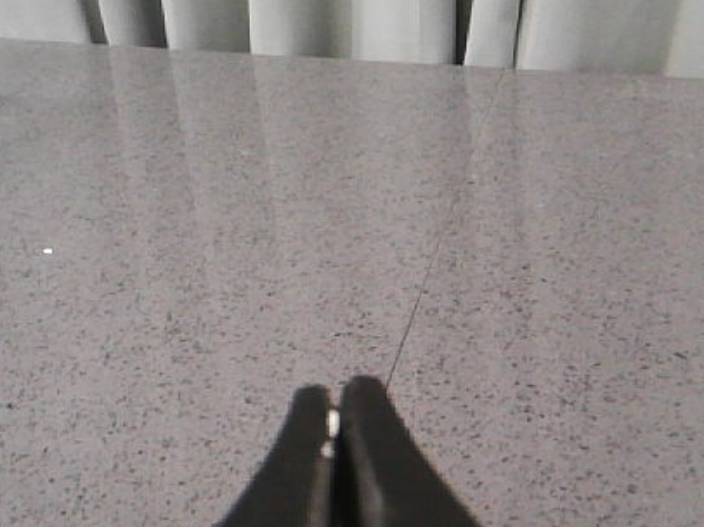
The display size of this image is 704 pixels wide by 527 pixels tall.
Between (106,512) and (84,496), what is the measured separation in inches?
0.53

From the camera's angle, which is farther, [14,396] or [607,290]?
[607,290]

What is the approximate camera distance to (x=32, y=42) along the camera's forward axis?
2.684 feet

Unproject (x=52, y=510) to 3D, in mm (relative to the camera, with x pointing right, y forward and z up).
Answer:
(-114, 331, -94)

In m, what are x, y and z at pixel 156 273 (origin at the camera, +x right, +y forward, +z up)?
(-0.107, 0.467, -0.005)

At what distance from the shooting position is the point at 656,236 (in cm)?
47.9

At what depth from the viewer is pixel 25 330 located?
0.43m

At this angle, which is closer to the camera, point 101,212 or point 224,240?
point 224,240

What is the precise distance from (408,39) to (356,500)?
680 mm

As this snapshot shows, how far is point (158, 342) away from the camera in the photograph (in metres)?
0.41

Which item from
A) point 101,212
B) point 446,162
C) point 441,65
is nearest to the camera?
point 101,212

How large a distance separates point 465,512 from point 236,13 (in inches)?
30.76

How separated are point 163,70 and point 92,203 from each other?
239mm

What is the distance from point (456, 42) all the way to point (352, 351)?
419 millimetres

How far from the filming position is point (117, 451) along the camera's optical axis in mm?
355

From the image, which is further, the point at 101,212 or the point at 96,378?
the point at 101,212

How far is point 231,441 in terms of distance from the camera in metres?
0.36

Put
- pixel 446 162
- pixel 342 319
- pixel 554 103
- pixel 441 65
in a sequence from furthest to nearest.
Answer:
1. pixel 441 65
2. pixel 554 103
3. pixel 446 162
4. pixel 342 319

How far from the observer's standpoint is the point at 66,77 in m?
0.73

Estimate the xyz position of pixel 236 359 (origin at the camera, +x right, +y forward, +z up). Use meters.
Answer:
(-0.054, 0.402, -0.045)

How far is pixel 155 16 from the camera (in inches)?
32.45

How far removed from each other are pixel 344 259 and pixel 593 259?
134mm

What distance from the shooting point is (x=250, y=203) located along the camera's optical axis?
530 mm
